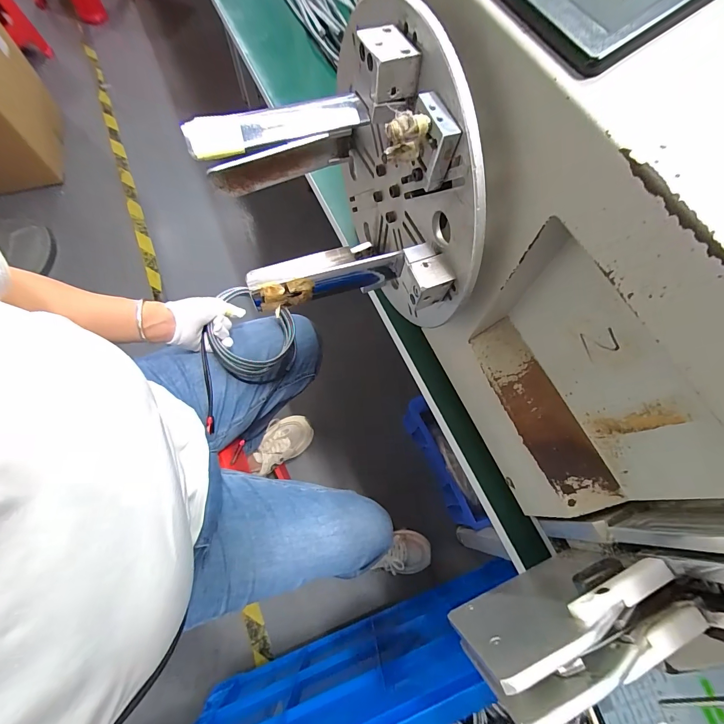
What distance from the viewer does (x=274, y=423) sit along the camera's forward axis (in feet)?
2.94

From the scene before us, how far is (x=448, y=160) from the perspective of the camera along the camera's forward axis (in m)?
0.19

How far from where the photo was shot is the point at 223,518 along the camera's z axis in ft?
1.57

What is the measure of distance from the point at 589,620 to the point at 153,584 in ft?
0.82

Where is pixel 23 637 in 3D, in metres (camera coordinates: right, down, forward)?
(-0.154, 0.125, 0.162)

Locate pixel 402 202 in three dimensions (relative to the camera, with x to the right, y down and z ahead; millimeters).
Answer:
(30, -118, 265)

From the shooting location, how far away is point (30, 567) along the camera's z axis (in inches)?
6.94

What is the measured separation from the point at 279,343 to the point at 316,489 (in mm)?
253

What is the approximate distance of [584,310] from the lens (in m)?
0.21

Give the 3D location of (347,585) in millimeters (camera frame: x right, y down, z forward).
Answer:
(-39, 612, 983)

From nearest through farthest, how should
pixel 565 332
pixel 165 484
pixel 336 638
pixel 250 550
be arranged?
pixel 565 332
pixel 165 484
pixel 250 550
pixel 336 638

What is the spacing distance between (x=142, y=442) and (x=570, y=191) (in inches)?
11.93

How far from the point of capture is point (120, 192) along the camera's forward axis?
1.45 metres

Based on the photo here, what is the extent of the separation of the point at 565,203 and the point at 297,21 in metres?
0.78

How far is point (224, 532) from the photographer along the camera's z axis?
47.1cm

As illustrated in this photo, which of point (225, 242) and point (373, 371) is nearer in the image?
point (373, 371)

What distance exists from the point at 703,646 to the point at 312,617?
0.88 metres

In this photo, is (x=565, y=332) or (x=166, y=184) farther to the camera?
(x=166, y=184)

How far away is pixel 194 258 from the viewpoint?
1.63m

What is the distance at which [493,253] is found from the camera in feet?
0.75

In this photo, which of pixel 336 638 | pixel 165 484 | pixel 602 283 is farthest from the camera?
pixel 336 638

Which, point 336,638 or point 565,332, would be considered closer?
point 565,332

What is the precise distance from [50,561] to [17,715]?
0.193ft
